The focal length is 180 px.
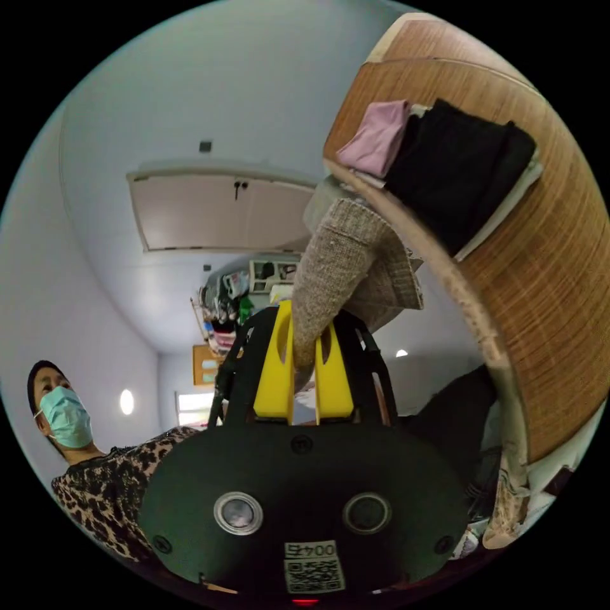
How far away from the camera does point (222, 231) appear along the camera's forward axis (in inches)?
64.11

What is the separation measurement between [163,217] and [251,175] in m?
0.933

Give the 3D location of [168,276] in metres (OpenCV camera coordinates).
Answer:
(-1.654, -0.384, 1.730)

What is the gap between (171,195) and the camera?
110.0cm

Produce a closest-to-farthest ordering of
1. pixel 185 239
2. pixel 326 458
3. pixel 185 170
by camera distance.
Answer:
pixel 326 458, pixel 185 170, pixel 185 239

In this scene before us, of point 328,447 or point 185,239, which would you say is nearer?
point 328,447

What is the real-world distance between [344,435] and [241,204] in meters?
1.894

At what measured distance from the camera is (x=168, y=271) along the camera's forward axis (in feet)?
5.509

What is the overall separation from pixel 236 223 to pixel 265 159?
712 mm

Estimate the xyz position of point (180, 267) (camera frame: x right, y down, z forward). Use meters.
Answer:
(-1.460, -0.475, 1.726)

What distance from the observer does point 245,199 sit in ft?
4.799

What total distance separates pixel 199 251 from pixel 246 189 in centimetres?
83.5

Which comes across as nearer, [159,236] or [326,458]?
[326,458]

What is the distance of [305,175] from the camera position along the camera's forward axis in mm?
1489

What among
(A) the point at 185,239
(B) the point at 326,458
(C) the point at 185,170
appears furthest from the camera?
(A) the point at 185,239

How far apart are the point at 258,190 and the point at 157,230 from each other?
1083 mm

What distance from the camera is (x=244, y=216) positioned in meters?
1.596

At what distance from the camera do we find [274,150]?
1.181 metres

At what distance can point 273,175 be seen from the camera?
1.405 metres

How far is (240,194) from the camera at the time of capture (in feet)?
4.608

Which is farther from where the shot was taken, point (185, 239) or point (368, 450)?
point (185, 239)

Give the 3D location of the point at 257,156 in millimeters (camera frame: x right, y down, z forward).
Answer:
(-431, -1355, 1197)

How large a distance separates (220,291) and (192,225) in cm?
87.0
